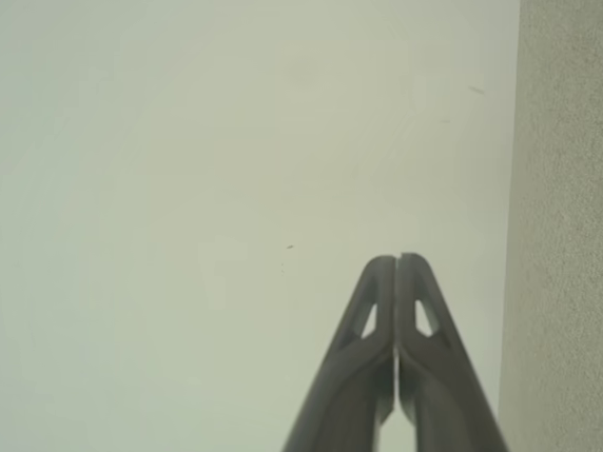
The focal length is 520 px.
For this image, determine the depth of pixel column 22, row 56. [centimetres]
48.7 centimetres.
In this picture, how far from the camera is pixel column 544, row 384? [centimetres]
33.6 centimetres.
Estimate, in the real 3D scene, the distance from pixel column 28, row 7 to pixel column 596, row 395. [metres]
0.510 metres.
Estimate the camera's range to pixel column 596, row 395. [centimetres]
24.7 centimetres.
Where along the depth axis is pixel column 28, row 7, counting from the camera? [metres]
0.477 metres.
